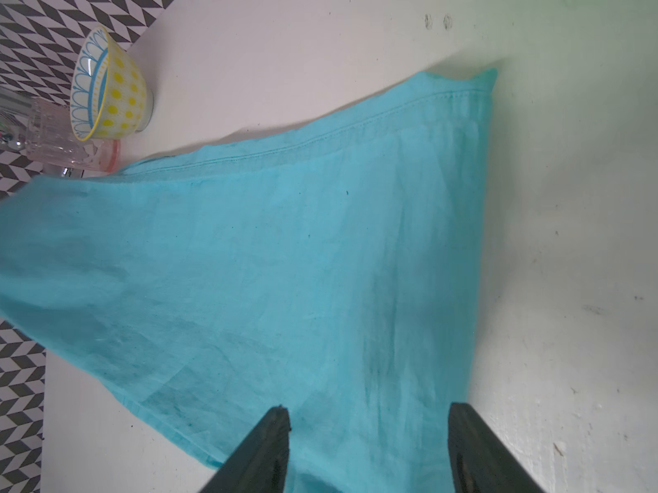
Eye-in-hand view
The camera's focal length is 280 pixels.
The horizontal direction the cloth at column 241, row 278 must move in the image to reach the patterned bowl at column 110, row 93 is left.
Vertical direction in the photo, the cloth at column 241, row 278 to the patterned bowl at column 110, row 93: up.
